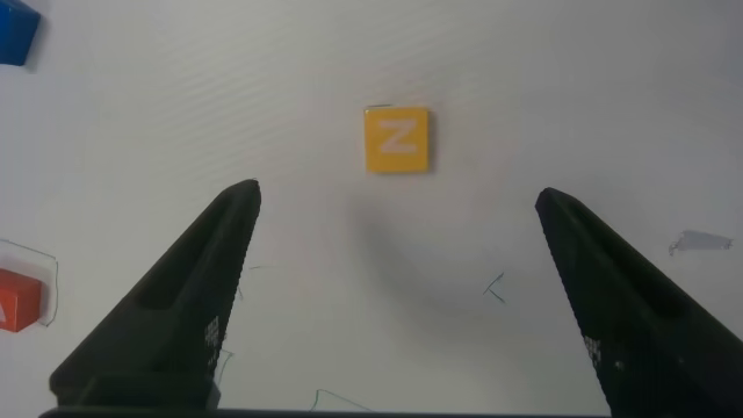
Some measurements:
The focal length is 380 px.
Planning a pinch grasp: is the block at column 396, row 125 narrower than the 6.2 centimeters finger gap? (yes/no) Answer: Yes
